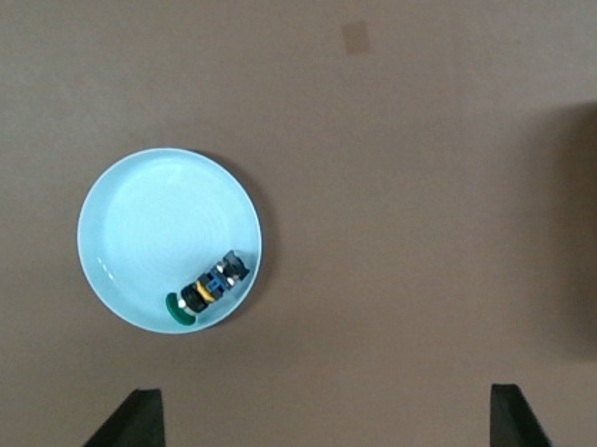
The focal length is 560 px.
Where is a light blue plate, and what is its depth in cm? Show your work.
Position in the image: (163, 214)
Edges: (169, 149), (169, 333)
Span in the image = 333 - 149 = 184 px
Physical span ~ 18.4 cm
Distance = focal length * physical span / span in the image = 560 * 18.4 / 184 = 56.0 cm
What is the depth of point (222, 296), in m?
0.531
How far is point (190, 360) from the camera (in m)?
0.572
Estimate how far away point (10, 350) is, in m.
0.582
